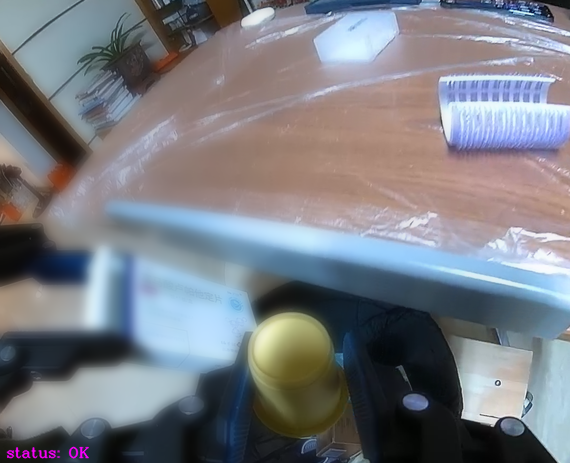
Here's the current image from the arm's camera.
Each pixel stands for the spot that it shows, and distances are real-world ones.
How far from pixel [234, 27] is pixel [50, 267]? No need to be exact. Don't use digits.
fifty-three centimetres

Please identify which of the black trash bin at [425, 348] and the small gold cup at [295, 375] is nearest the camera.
the small gold cup

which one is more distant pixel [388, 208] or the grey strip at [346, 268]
pixel [388, 208]

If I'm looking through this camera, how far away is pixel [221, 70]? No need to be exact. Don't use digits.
thirty-six centimetres

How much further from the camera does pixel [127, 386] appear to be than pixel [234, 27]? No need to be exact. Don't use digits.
fifty-seven centimetres

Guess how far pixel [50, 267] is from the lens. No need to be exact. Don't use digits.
fourteen centimetres

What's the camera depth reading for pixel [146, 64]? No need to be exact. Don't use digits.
one hundred fifty-four centimetres

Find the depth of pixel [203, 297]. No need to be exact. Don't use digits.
sixteen centimetres

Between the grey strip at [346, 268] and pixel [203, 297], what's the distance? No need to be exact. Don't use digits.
eight centimetres

